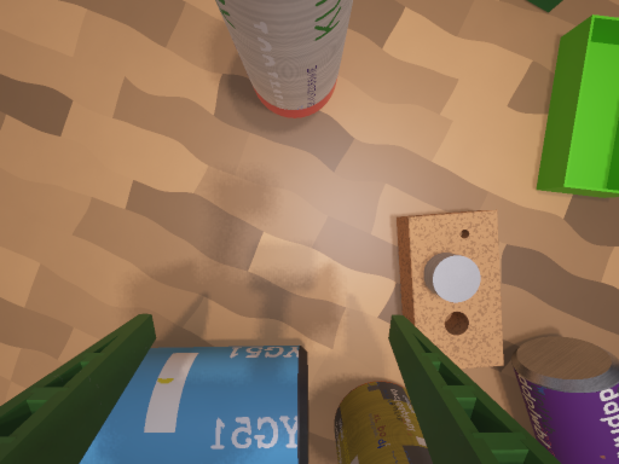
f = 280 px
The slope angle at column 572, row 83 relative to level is 90°.
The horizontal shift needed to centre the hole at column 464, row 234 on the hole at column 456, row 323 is 57 millimeters.
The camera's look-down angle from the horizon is 87°.
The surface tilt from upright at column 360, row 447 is 0°.
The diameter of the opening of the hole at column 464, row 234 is 6 millimeters.
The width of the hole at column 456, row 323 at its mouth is 16 millimeters.
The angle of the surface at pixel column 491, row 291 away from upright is 90°.
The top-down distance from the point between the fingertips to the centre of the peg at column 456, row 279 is 99 millimeters.
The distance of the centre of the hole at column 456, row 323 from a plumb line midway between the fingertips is 110 millimeters.
